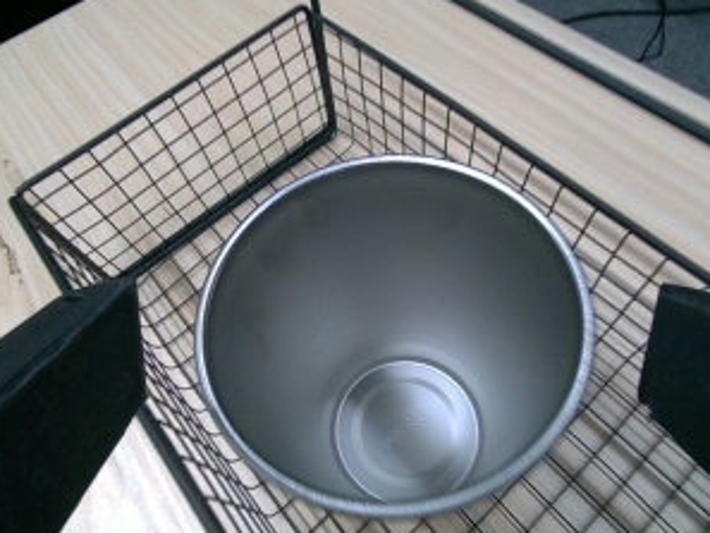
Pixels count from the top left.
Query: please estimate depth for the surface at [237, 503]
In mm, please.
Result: Around 200 millimetres.
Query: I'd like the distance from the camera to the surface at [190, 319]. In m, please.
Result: Looks like 0.243 metres.
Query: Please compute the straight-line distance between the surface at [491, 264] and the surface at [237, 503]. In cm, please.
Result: Best guess: 13.4 centimetres.
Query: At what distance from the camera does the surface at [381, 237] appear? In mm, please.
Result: It's about 160 millimetres away.
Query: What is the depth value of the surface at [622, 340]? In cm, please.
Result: It's 22.0 centimetres away.
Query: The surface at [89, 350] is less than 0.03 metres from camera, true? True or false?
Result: false
